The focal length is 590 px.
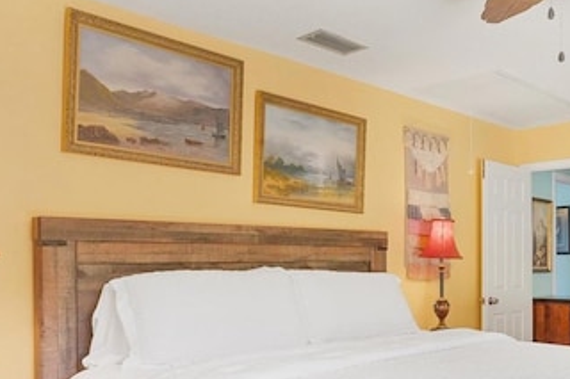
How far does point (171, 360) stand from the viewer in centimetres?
245

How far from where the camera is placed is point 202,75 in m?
3.31

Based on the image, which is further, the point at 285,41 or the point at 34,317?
the point at 285,41

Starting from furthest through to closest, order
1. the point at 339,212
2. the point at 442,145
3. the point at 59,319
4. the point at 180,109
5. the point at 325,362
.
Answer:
the point at 442,145
the point at 339,212
the point at 180,109
the point at 59,319
the point at 325,362

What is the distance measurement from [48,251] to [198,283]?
0.62 metres

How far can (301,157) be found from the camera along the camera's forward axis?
368 centimetres

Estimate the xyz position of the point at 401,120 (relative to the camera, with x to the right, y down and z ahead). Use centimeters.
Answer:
(85, -50, 428)

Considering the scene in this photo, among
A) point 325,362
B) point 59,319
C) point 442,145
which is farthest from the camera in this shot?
point 442,145

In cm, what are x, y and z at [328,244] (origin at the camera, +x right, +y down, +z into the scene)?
(28, 34, 367)

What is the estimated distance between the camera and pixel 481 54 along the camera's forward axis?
3397 mm

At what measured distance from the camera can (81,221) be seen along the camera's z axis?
2.82m

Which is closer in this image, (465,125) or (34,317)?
(34,317)

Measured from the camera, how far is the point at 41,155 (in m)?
2.84

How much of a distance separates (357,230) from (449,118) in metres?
1.37

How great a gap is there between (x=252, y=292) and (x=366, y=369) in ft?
2.59

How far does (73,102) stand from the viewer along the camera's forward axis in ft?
9.58

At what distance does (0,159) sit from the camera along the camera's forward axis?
274 cm

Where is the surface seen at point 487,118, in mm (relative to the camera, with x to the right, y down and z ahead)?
(1668, -594, 4794)

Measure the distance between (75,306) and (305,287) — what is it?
1.06 metres

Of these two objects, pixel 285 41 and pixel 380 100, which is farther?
pixel 380 100

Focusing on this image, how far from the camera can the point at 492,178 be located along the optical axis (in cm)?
469

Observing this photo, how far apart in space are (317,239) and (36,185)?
4.97 feet

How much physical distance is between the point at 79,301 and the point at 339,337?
1202mm
